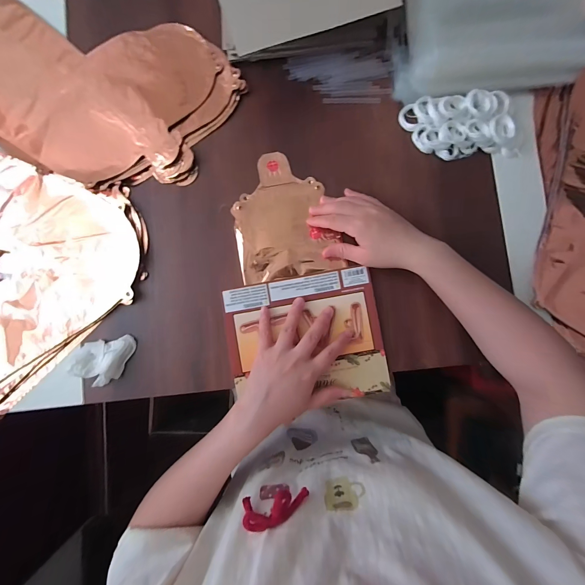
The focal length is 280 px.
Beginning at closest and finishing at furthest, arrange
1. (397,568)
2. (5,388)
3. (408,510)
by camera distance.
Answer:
(397,568) < (408,510) < (5,388)

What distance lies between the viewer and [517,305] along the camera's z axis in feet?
0.95

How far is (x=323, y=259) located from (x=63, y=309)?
33.9 cm

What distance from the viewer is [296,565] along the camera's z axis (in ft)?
0.69

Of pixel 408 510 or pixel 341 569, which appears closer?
pixel 341 569

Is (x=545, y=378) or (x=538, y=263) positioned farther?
(x=538, y=263)

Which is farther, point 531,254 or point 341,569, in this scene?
point 531,254

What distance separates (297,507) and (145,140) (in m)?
0.46

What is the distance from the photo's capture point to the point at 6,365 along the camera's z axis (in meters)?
0.35

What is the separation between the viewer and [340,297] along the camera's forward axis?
0.35 meters

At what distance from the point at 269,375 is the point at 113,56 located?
0.48 meters

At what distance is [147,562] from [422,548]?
0.25m

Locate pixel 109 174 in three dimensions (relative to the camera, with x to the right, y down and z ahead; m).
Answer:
(-0.244, -0.158, 0.366)

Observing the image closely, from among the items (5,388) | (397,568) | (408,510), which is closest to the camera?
(397,568)

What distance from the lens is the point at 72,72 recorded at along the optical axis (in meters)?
0.38

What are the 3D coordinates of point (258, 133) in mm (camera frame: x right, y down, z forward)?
(-46, -213, 370)

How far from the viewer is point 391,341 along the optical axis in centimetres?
35.3

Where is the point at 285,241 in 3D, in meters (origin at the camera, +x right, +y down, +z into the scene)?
(-0.009, -0.067, 0.359)

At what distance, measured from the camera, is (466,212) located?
1.195ft

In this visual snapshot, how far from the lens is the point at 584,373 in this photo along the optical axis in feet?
0.88

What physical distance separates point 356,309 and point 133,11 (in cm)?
52.1

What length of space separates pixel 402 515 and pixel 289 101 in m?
0.48

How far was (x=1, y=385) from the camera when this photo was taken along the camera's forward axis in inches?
13.51
